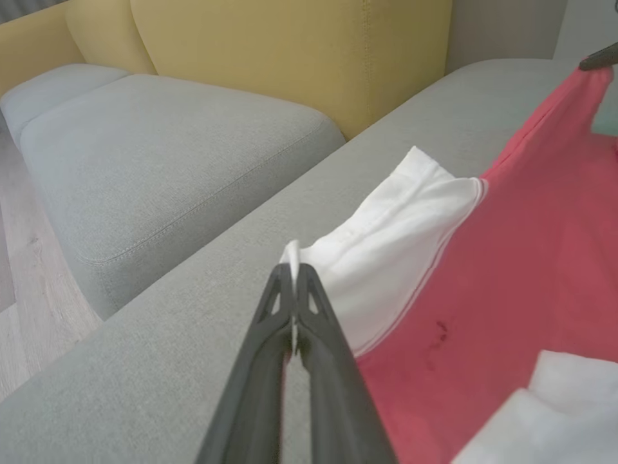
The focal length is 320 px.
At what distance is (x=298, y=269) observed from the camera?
10.1 centimetres

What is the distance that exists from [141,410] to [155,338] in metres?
0.063

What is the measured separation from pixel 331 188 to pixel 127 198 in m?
0.351

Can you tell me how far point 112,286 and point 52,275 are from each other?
724mm

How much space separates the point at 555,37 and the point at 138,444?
3.048ft

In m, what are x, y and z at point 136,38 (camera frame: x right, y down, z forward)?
(-0.728, -0.820, 1.248)

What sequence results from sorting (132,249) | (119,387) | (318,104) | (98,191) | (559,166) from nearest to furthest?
(119,387), (559,166), (132,249), (98,191), (318,104)

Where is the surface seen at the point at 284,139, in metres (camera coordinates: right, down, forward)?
(-0.046, -0.173, 0.585)

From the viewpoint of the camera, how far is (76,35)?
1.846m

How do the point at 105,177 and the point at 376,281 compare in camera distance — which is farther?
the point at 105,177

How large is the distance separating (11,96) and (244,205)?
190.6cm

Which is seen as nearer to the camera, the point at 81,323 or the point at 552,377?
the point at 552,377

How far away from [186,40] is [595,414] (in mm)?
1184

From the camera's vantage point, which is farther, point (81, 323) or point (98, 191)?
point (81, 323)

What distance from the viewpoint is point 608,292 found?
0.746 feet

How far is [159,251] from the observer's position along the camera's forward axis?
1.548ft

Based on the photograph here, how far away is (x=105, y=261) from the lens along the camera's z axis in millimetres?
450

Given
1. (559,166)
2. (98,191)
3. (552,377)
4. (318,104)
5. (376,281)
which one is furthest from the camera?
(318,104)

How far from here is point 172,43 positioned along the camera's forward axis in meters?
1.026

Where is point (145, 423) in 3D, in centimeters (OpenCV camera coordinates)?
(-12.3, 14.4, 22.9)

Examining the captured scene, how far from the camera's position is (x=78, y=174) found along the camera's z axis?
1.987 feet

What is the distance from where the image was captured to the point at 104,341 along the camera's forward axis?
295mm

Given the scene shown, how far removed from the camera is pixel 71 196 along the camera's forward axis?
0.560 metres
